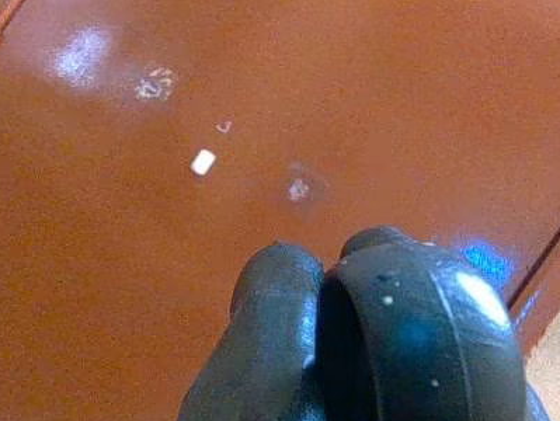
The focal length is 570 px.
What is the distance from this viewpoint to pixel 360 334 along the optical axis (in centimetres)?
6.2

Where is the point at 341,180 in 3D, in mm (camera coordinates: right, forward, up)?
(71, 638, 34)

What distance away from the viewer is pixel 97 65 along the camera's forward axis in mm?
814

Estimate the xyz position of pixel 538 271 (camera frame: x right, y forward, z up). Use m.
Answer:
(0.261, 0.557, -0.061)

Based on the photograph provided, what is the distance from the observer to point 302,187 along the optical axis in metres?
0.65

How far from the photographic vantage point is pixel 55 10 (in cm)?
84.9

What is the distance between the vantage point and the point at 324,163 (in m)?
0.65

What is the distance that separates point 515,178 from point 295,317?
0.57 metres

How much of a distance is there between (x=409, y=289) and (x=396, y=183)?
0.57 metres

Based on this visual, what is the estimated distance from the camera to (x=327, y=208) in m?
0.64

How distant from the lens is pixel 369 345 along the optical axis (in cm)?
5.8

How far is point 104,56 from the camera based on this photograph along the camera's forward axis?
2.668ft

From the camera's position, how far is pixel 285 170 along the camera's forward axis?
2.180 feet

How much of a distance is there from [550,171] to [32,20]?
73.8 cm

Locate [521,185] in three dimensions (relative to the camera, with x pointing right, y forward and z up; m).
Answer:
(0.250, 0.575, 0.026)
